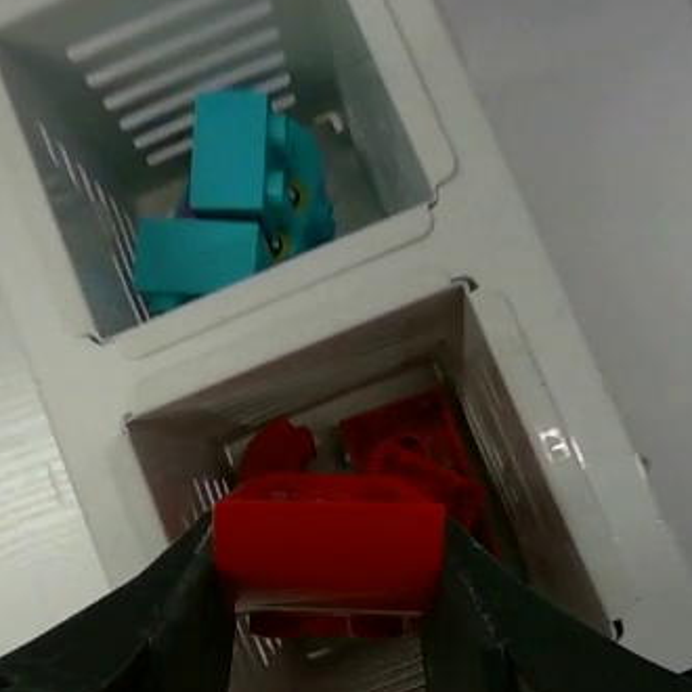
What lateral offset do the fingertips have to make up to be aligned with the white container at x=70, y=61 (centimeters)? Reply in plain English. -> Laterally, the white container at x=70, y=61 lies away from the gripper tips by 6.2 cm left.
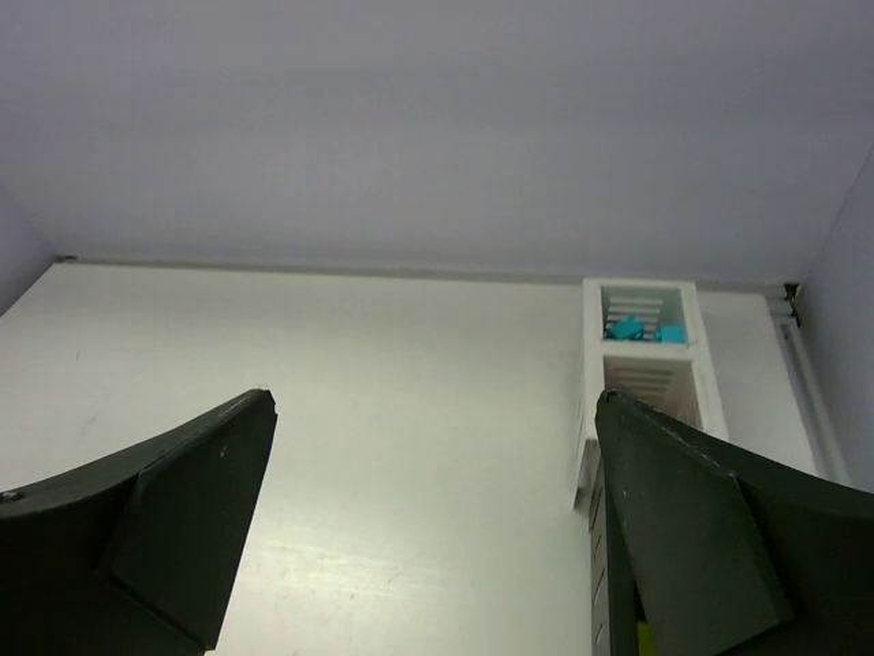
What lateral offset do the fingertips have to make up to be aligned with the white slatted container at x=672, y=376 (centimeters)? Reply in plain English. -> Laterally, the white slatted container at x=672, y=376 lies away from the gripper tips by 21.0 cm right.
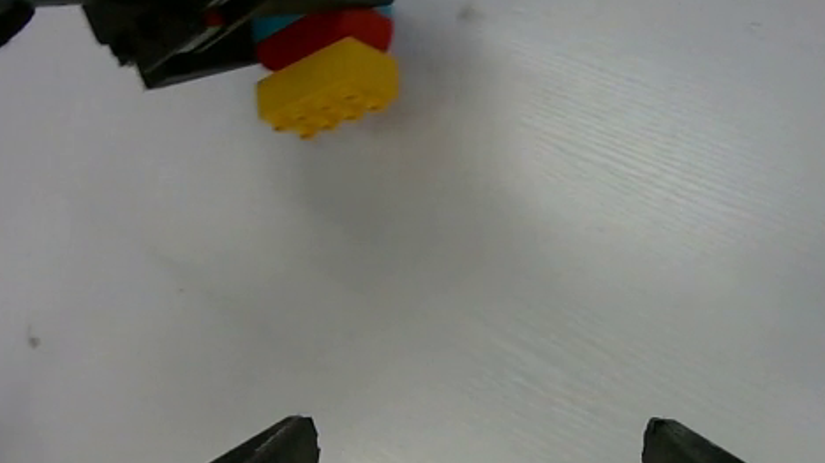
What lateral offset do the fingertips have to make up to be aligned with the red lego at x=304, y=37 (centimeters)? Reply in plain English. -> Laterally, the red lego at x=304, y=37 lies away from the gripper tips by 7.9 cm left.
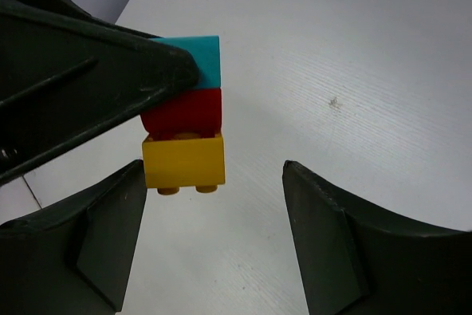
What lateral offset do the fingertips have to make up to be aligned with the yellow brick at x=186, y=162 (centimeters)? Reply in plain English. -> Laterally, the yellow brick at x=186, y=162 lies away from the gripper tips by 1.1 cm left.
